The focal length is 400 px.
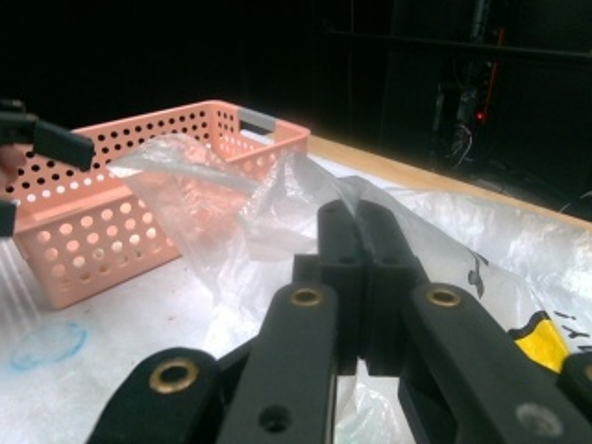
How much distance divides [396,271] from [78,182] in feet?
1.638

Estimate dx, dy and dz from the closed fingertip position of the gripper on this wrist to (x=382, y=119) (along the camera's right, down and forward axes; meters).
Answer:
(0.341, -0.431, 1.533)

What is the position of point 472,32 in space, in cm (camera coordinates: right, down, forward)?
(81.1, -87.1, 179.0)

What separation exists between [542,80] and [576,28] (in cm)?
22.0

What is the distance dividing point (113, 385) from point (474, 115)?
6.429ft

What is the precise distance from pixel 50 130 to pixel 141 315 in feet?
0.498

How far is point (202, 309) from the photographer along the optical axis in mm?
324

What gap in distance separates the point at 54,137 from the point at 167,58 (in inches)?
35.84

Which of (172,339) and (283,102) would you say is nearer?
(172,339)

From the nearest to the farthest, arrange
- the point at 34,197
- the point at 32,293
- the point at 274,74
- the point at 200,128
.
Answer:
1. the point at 32,293
2. the point at 34,197
3. the point at 200,128
4. the point at 274,74

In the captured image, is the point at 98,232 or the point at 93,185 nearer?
the point at 98,232

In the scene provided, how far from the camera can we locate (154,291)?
0.348 m

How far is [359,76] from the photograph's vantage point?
4.990 feet

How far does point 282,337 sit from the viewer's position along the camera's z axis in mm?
61

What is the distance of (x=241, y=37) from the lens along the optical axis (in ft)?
4.127

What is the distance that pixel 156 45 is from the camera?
42.38 inches

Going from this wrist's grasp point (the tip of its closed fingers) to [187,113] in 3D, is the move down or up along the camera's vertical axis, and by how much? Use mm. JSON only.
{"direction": "up", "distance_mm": 152}

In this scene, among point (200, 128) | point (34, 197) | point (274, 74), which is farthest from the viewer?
point (274, 74)

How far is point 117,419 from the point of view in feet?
0.164

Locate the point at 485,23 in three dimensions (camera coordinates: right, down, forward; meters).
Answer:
(0.859, -0.901, 1.762)

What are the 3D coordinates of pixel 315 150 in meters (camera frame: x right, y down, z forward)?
(0.032, -0.113, 0.638)

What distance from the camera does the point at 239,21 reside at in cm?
124.5

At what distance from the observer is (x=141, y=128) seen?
0.517 m

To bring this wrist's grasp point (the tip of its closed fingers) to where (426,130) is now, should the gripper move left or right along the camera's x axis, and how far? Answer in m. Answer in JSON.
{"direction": "right", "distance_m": 0.552}

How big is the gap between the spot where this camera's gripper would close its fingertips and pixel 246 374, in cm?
6.3

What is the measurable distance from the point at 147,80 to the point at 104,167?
2.224 feet

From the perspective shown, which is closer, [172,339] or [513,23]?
[172,339]
